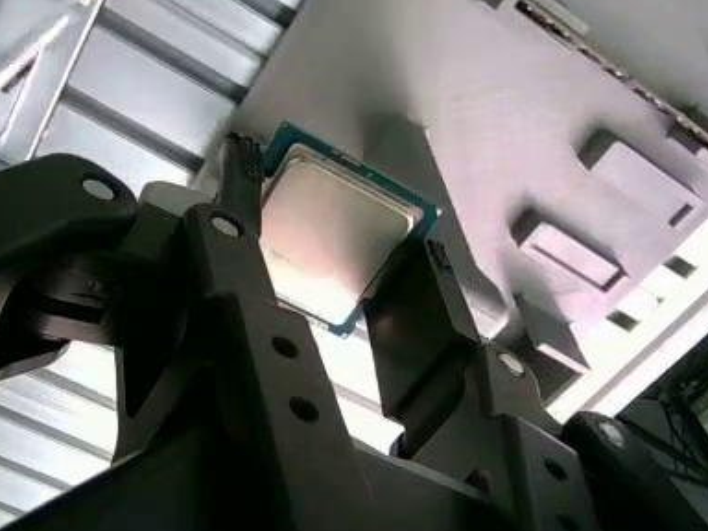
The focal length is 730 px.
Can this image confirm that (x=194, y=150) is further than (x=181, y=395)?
Yes

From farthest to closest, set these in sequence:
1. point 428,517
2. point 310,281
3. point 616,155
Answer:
point 616,155, point 310,281, point 428,517

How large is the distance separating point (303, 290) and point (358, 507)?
0.279ft

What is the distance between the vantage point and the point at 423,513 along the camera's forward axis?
0.277 ft

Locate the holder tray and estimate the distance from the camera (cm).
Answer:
(554, 74), 32.6 cm

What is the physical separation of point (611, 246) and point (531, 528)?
0.309 meters

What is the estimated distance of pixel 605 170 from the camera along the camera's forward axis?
0.339 meters

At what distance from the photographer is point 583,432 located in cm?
11.9

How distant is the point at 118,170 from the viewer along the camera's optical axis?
1.111 feet

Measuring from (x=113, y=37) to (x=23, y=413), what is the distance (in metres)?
0.234

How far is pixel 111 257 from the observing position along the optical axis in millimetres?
101

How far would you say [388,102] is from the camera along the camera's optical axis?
1.070 ft

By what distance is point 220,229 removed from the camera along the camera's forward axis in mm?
111

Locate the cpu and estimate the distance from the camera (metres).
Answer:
(342, 231), 0.149 metres

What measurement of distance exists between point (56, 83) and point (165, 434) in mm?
258

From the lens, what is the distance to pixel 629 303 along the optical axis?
0.400m

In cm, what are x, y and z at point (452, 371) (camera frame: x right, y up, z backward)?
(1.7, -1.8, -12.7)

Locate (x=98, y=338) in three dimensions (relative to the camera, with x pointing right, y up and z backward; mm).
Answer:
(-39, -11, -107)
